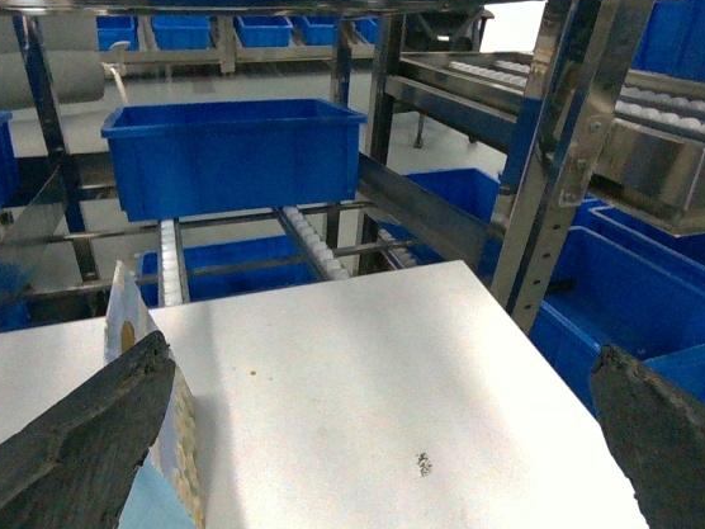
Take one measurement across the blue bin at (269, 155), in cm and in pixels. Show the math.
True size ~ 43.5 cm
Opposite edges: (112, 165), (357, 150)
Size in the image = sqrt((357 - 112)**2 + (165 - 150)**2) = 245 px
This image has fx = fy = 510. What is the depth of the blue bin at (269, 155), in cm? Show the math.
Depth = focal length * true size / size in the image = 510 * 43.5 / 245 = 90.6 cm
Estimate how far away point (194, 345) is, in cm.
49.1
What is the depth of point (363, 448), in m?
0.41
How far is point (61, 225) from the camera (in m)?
1.12
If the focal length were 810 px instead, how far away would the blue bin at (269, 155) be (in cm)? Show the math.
Depth = focal length * true size / size in the image = 810 * 43.5 / 245 = 143.8 cm
